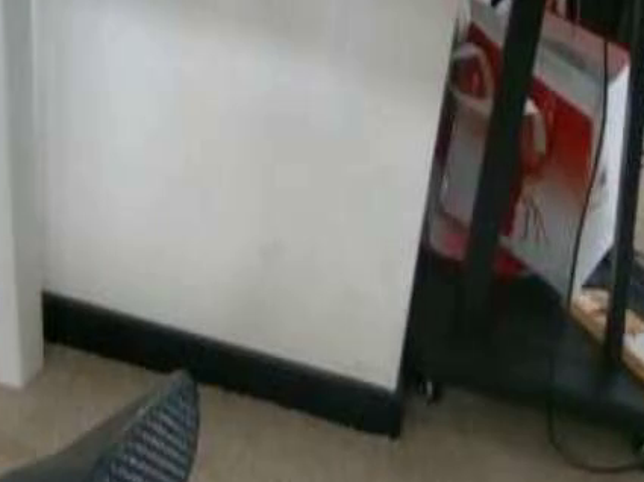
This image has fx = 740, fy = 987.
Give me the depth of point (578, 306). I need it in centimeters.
Looks like 107.0 centimeters.
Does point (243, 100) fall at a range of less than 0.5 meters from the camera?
No
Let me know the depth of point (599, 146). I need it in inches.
Looks like 36.1 inches.
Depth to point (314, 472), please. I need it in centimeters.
Around 84.4 centimeters.
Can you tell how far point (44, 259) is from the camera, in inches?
Looks like 36.7 inches.
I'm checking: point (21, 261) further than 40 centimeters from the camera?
Yes
